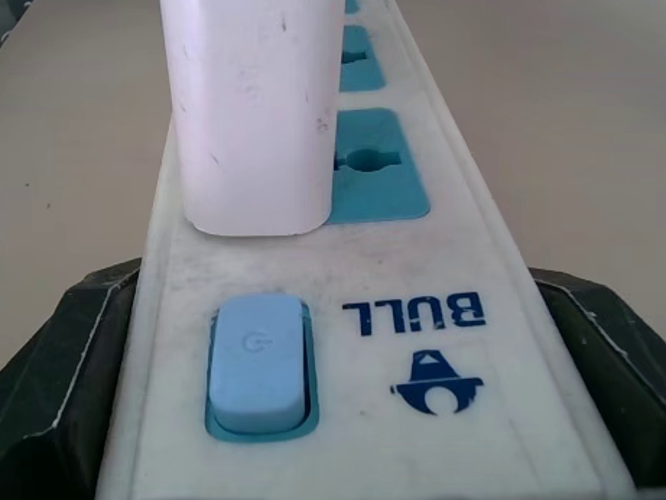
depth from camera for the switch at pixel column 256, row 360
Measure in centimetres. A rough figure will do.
It's roughly 7 cm from the lens.
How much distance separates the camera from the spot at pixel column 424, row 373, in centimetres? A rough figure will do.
Looks like 7 cm.
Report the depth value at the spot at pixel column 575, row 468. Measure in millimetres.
Approximately 64 mm.
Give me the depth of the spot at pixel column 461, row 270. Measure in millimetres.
I'd estimate 82 mm.
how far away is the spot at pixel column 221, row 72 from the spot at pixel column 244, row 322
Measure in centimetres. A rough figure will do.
Around 3 cm, point to point.
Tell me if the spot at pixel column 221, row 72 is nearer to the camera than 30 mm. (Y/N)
N.
